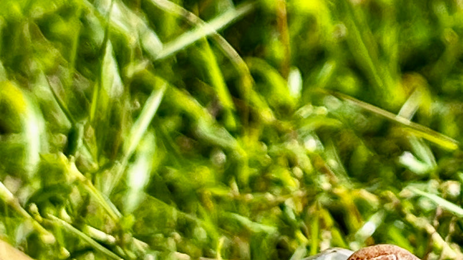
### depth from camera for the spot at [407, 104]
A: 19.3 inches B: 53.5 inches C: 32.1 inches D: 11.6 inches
A

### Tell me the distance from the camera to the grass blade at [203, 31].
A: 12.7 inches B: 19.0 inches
B

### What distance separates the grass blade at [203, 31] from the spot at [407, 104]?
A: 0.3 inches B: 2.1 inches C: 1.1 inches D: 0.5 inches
B

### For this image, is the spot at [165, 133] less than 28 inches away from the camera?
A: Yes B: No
A

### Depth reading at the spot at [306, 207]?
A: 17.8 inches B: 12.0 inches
A

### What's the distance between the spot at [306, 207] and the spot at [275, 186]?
0.5 inches

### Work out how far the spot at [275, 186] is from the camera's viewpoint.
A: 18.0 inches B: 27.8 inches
A

